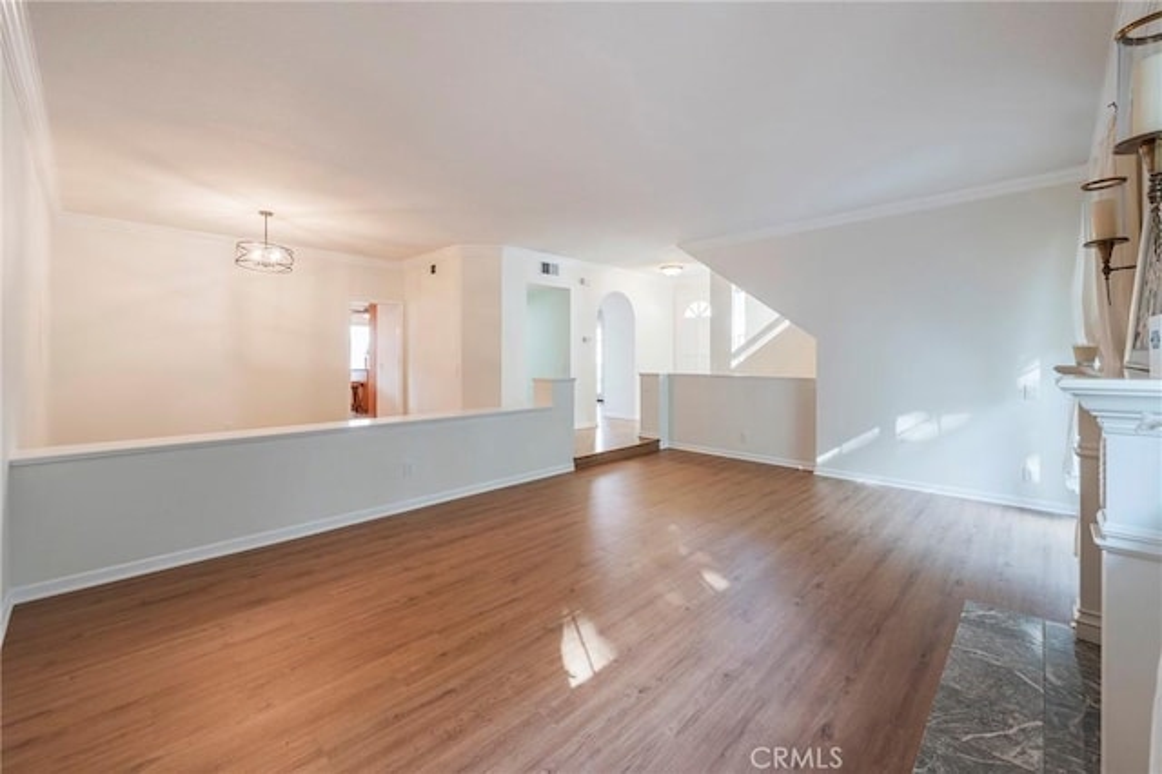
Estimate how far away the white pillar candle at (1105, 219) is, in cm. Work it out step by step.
Edge pixels: (1105, 198), (1105, 239)
True size ≈ 18.2 cm
Apparent size = 239 − 198 = 41 px
Focal length ≈ 480 px
Depth = focal length × true size ÷ apparent size = 480 × 18.2 ÷ 41 = 213.1 cm
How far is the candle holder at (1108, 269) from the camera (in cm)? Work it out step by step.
Edge pixels: (1083, 243), (1110, 295)
True size ≈ 26.0 cm
Apparent size = √((1110 − 1083)² + (295 − 243)²) = 59 px
Depth = focal length × true size ÷ apparent size = 480 × 26.0 ÷ 59 = 211.5 cm
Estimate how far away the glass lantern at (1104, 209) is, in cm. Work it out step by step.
Edge pixels: (1104, 177), (1104, 240)
True size ≈ 27.7 cm
Apparent size = 240 − 177 = 63 px
Depth = focal length × true size ÷ apparent size = 480 × 27.7 ÷ 63 = 211.0 cm
